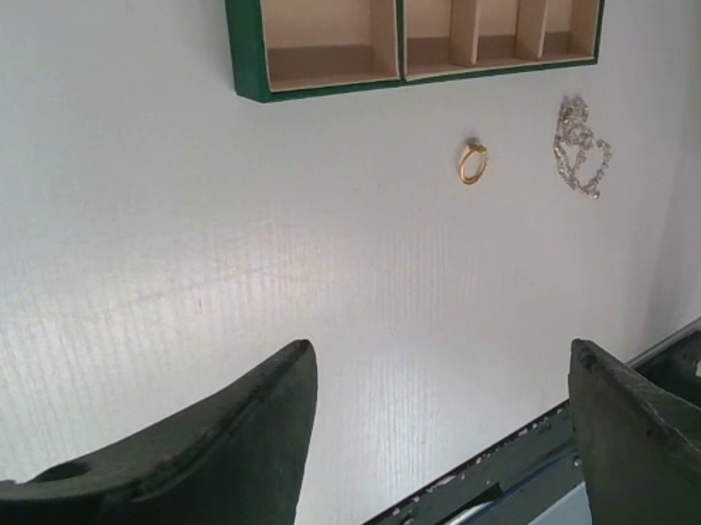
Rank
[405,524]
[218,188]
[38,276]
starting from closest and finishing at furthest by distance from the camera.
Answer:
[38,276] → [218,188] → [405,524]

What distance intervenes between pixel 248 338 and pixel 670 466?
0.24 metres

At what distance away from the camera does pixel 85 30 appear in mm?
222

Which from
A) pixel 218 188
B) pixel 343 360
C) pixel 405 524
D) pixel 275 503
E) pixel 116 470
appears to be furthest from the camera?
pixel 405 524

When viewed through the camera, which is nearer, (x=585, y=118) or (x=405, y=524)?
(x=585, y=118)

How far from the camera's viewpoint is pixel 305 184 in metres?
0.29

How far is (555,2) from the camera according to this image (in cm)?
33.3

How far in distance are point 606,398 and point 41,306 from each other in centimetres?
21.3

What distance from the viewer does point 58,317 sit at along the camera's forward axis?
0.25 meters

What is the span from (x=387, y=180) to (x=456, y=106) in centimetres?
5.7

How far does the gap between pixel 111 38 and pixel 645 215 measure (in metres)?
0.42

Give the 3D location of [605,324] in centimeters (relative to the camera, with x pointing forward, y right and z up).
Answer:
(51.2, 22.7, -5.5)

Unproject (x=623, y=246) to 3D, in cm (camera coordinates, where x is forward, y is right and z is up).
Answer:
(48.5, 23.1, 1.4)

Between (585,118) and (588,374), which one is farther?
(585,118)

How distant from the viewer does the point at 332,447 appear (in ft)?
1.19

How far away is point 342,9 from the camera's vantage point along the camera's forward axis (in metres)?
0.27

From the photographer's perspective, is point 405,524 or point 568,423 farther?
point 568,423

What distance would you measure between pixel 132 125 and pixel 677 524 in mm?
223

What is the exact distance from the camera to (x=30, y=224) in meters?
0.23

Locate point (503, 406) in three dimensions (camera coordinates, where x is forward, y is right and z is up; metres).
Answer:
(0.458, 0.119, -0.112)

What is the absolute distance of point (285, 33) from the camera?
256 mm

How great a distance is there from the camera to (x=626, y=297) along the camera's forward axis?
0.52 meters

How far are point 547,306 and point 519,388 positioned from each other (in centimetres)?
7.0
